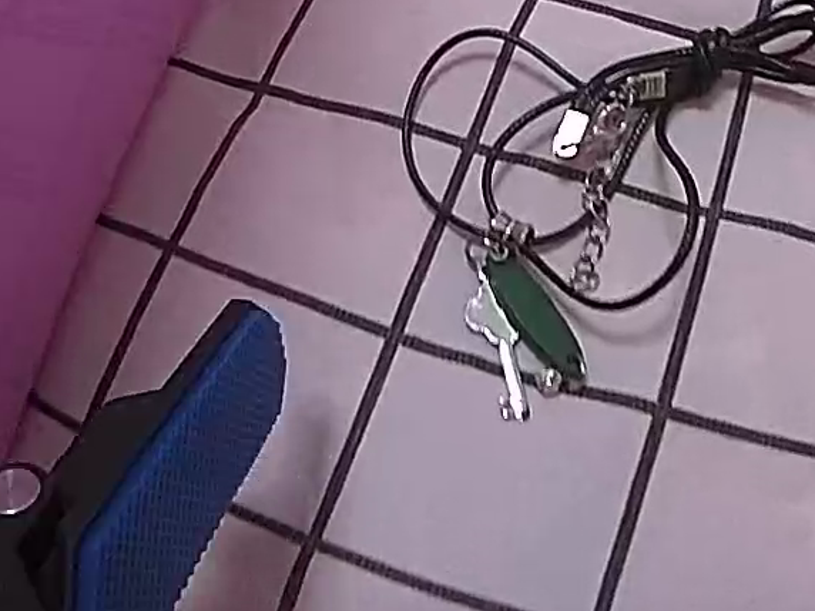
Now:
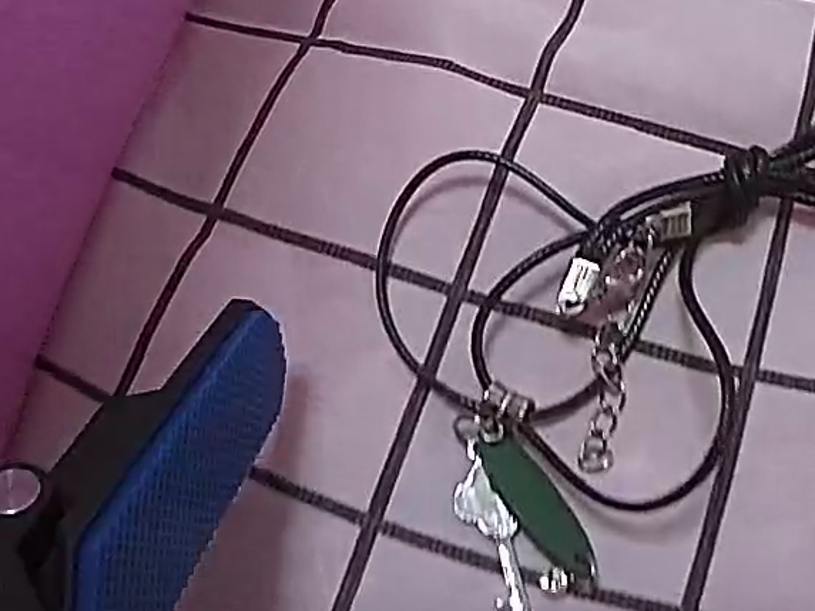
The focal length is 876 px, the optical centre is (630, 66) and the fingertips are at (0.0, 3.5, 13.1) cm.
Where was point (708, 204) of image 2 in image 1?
[679, 73]
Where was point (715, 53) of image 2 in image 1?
out of view
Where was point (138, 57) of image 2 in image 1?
out of view
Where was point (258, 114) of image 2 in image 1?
[299, 9]
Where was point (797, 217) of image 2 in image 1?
[755, 89]
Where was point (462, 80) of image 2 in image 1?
out of view
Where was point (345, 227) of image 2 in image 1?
[376, 94]
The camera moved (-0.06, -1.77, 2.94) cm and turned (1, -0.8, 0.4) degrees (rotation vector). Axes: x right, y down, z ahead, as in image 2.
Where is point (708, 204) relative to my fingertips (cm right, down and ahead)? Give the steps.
Match in image 1: (679, 73)
Lens distortion: small
Without the rotation = (679, 73) rotated by (-1, 0.8, -0.4) degrees = (691, 88)
Parallax in y = 88 - 204 = -116 px
Pixels from centre = 88 - 66 = 22 px
Depth = (focal length · move down - pixels from centre · move ahead) / parallax = (876 · (-1.77) - 22 · 2.94) / (-116) = (-1550.52 - 64.68) / (-116) = -1615.2 / (-116) = 13.9 cm
Right of the camera = (x - centre x) · depth / focal length = (708 - 630) · 13.9 / 876 = 1.2 cm
Down from the camera = (y - centre y) · depth / focal length = (204 - 66) · 13.9 / 876 = 2.2 cm
Offset = (right, down, depth) - fingertips = (1.2, 2.2, 13.9) - (0.0, 3.5, 13.1) = (1.2, -1.3, 0.8) cm
Between the fingers? maybe
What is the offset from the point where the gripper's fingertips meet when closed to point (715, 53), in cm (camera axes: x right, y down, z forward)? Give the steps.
Match in image 1: out of view, so can't triangulate
Depth by eye ≈ 16.3 cm
Right of the camera = (x - centre x) · depth / focal length = (715 - 630) · 16.3 / 876 = 1.6 cm
Down from the camera = (y - centre y) · depth / focal length = (53 - 66) · 16.3 / 876 = -0.2 cm
Offset = (right, down, depth) - fingertips = (1.6, -0.2, 16.3) - (0.0, 3.5, 13.1) = (1.6, -3.7, 3.2) cm
Between the fingers? no
